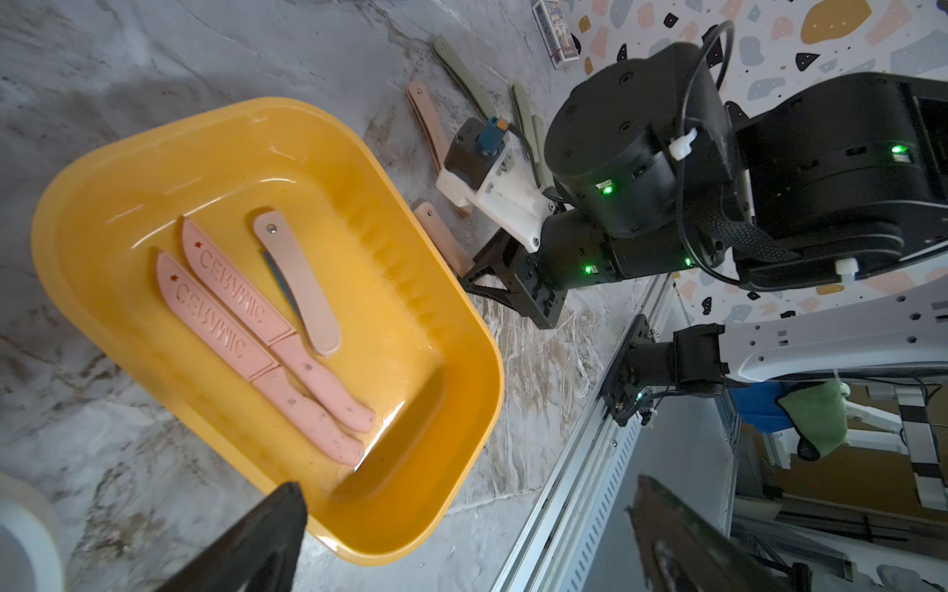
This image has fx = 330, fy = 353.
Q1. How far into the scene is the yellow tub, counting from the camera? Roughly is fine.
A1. Depth: 23cm.

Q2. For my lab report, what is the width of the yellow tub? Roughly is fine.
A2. Roughly 16cm.

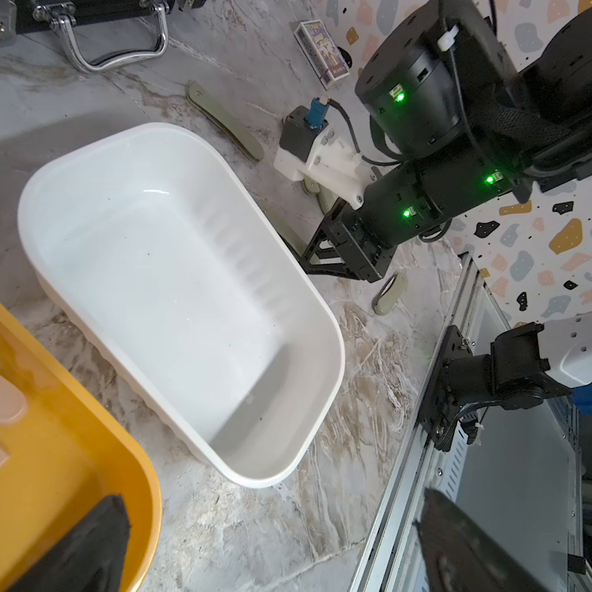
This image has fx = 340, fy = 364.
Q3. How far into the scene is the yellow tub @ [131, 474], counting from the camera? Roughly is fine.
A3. Depth: 20cm.

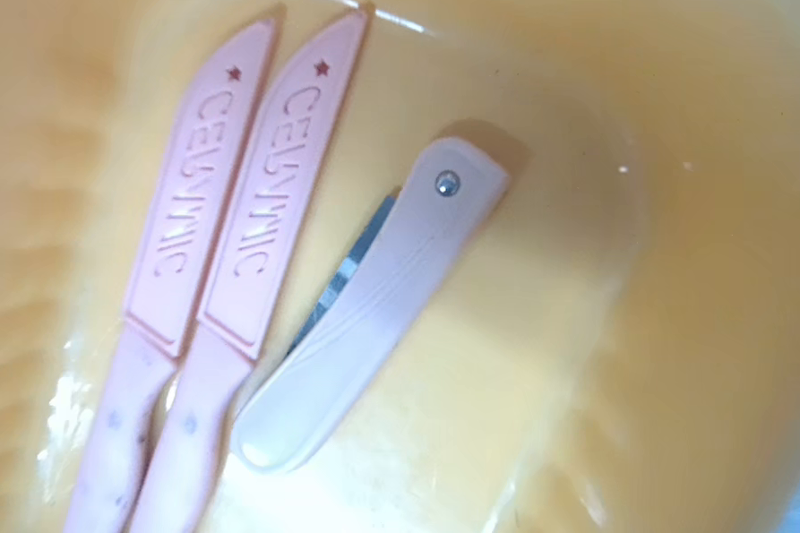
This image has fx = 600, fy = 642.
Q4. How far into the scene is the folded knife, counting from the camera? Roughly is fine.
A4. Depth: 15cm.

